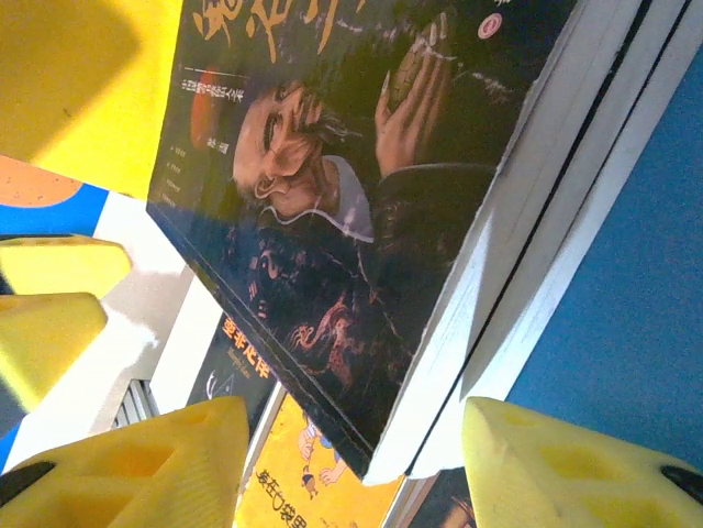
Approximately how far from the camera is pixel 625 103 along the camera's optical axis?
8.6cm

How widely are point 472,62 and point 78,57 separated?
0.658ft

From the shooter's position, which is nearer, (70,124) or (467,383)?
(467,383)

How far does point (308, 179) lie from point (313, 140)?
11mm

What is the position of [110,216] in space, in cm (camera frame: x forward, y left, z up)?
(58.3, 32.5, 6.5)

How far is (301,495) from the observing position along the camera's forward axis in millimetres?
336

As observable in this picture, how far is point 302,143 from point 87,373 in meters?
0.68

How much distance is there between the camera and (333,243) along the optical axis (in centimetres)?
10.5

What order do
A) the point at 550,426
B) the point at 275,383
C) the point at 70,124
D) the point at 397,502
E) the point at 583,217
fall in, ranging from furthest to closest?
the point at 275,383
the point at 397,502
the point at 70,124
the point at 583,217
the point at 550,426

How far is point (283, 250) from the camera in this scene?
123 millimetres

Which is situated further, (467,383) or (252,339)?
(252,339)

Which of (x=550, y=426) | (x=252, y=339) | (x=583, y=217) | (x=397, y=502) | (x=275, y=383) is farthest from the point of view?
(x=275, y=383)

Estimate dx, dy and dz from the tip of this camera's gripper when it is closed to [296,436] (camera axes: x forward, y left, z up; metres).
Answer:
(0.268, 0.046, -0.111)

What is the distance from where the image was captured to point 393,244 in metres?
0.09

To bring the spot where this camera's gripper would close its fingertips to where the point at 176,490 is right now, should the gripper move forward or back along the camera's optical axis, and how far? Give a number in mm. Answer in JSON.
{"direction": "back", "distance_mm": 34}

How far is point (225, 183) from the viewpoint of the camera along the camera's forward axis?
0.16 m

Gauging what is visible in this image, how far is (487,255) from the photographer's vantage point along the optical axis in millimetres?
79

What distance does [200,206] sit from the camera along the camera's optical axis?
179mm

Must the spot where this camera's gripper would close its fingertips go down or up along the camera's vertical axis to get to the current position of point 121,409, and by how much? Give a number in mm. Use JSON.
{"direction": "down", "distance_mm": 200}

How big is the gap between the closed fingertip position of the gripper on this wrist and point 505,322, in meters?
0.04

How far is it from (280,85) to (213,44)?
0.229 feet

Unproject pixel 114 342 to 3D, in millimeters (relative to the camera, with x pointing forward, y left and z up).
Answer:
(652, 357, -119)

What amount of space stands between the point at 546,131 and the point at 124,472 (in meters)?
0.09

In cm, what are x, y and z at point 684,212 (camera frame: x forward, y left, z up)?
(9.1, -7.2, 1.1)

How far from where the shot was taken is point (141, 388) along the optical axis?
26.48 inches
